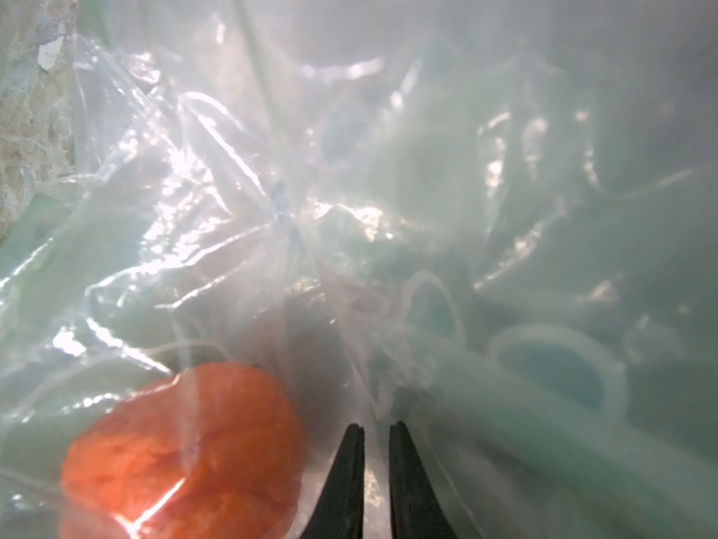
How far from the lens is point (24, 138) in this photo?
15.7 centimetres

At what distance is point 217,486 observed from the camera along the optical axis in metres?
0.086

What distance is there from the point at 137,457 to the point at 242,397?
0.096ft

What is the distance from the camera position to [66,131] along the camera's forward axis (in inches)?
5.73

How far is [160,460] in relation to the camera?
87 mm

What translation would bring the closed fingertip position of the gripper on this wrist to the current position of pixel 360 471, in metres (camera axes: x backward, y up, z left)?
(0.019, 0.002, 0.003)

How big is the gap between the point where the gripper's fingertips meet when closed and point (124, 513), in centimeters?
6.8

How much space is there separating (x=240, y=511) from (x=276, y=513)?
0.037 feet

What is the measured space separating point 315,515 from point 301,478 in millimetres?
50

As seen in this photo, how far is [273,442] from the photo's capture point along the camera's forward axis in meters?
0.098

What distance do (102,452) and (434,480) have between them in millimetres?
102

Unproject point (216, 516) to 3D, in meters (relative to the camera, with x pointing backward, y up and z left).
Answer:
(-0.083, -0.062, 0.038)

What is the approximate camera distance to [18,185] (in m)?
0.156

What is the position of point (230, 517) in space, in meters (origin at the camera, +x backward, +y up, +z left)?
(-0.084, -0.063, 0.035)

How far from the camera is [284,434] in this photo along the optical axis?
102mm

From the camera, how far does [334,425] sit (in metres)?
0.112

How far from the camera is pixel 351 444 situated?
8.3cm

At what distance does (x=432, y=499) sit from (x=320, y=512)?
2.5cm

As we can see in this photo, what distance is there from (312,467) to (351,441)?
0.119 feet

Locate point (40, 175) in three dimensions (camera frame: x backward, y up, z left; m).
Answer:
(-0.151, 0.042, 0.154)
